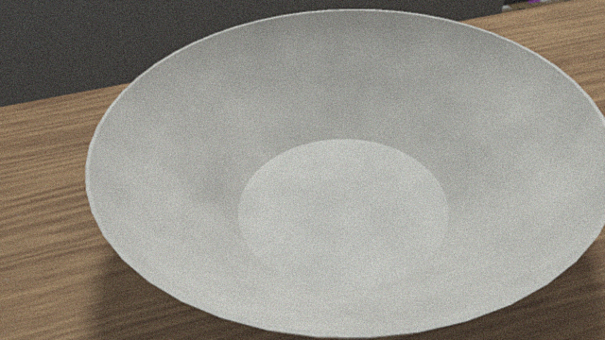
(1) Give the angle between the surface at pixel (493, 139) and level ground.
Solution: ~43 degrees
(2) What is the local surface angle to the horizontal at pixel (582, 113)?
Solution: ~63 degrees
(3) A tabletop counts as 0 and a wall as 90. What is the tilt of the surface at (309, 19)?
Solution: ~62 degrees
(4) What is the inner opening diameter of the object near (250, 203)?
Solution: ~25.6 cm
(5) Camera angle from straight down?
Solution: ~49 degrees
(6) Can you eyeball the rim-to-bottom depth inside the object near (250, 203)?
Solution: ~6.7 cm
